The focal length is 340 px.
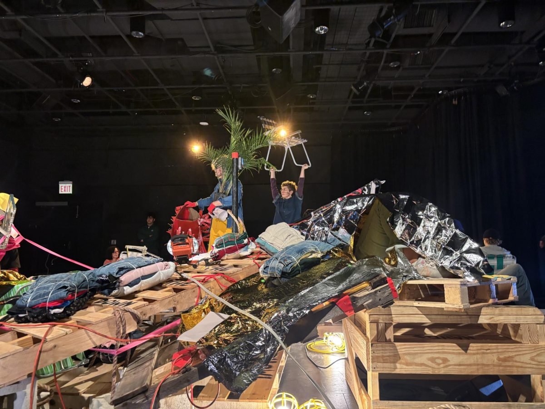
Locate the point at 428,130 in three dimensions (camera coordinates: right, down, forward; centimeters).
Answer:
(346, -165, 750)

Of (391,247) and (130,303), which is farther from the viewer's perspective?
(391,247)

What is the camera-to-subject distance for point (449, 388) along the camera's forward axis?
2.39 metres

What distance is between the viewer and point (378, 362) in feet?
5.52

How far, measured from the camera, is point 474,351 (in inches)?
66.4

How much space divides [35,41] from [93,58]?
0.98 m

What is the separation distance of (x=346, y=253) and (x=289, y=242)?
536mm

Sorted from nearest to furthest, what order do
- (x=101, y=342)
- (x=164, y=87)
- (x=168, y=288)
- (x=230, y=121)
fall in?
(x=101, y=342) → (x=168, y=288) → (x=230, y=121) → (x=164, y=87)

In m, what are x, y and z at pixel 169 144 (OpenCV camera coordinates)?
(-2.54, -1.47, 8.34)

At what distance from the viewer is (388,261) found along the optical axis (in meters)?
2.05

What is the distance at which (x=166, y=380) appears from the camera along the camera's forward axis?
1.34m

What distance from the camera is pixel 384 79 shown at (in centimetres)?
623

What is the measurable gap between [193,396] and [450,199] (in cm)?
647

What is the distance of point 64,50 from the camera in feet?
18.4

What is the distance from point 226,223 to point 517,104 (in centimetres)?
550

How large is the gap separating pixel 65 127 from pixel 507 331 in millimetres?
9552

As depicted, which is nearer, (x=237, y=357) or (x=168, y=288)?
(x=237, y=357)

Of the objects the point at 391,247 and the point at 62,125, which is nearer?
the point at 391,247

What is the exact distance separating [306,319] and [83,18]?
5410 millimetres

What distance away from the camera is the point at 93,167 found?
839 cm

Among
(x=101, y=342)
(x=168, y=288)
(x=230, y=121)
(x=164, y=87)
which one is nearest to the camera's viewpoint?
(x=101, y=342)

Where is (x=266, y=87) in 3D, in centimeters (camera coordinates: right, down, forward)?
(-12, -237, 686)

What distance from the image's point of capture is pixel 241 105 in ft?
24.7
